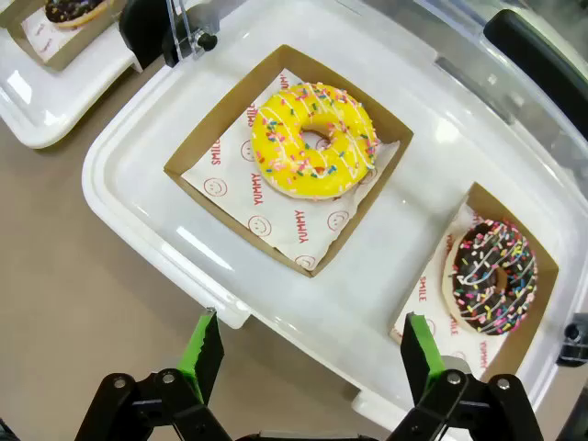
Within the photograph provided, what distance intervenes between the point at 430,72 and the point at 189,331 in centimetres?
32.0

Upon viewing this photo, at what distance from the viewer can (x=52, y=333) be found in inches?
8.71

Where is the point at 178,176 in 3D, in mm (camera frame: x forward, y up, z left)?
(232, 38, 85)

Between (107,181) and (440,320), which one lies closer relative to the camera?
(107,181)

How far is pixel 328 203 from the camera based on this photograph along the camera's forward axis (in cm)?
25.5

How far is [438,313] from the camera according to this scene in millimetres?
250

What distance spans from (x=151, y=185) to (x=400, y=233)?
20.0 centimetres

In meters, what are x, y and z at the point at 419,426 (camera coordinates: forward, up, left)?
(0.076, -0.054, -0.034)

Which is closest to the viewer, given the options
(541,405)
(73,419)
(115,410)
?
(115,410)

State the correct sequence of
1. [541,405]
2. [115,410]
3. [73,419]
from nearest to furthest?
[115,410], [73,419], [541,405]

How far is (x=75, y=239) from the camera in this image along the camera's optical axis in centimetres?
23.6

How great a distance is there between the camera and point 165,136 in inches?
9.75

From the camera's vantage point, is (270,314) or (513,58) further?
(270,314)

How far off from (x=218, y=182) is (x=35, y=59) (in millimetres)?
263

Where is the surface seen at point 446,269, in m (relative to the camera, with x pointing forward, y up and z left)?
(0.236, -0.032, -0.116)

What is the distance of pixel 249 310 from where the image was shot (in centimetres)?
22.1

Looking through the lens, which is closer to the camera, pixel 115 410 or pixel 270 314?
pixel 115 410

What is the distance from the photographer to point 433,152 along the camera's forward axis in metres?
0.276

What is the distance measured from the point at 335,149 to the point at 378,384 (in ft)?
0.589

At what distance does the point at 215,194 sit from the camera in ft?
0.804

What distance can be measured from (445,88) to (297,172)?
0.189 m

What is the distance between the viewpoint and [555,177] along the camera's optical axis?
28.5 cm

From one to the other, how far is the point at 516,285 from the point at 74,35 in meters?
0.461
